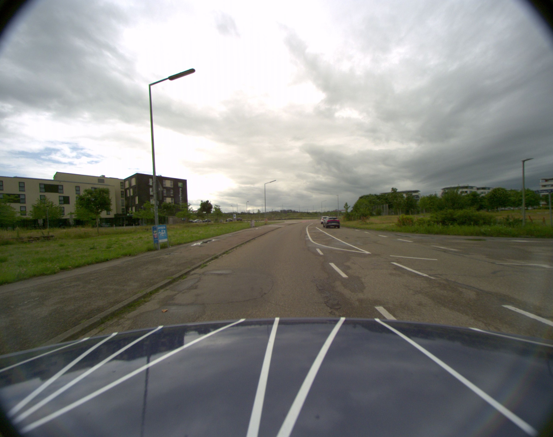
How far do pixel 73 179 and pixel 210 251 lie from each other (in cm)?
7536

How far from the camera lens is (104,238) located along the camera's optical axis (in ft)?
63.4

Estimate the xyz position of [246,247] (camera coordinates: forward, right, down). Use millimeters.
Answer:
(11285, -1835, 1533)

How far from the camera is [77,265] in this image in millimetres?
6594

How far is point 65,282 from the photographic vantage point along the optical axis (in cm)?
529

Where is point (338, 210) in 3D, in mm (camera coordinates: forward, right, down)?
(62882, 19867, -3439)

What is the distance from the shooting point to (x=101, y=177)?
6218cm

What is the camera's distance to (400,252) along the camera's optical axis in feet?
28.9

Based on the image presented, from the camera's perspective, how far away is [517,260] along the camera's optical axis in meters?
6.76

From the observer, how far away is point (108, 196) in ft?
72.9

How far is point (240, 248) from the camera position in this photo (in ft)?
36.1

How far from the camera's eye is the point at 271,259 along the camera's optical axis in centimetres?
784

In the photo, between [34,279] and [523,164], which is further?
[523,164]

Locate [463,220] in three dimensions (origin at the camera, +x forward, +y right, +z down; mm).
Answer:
(16047, 15352, -56)

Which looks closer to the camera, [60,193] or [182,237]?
[182,237]

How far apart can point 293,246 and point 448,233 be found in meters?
13.5

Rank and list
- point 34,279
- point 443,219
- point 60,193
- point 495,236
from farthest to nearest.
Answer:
point 60,193 > point 443,219 > point 495,236 > point 34,279

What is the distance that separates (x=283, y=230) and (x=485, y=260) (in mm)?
17991

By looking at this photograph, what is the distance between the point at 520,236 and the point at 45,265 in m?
25.4

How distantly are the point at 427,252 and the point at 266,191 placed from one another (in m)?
32.8

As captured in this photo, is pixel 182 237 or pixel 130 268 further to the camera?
pixel 182 237

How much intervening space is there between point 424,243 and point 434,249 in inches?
94.5

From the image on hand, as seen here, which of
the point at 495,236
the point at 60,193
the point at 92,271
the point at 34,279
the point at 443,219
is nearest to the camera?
the point at 34,279
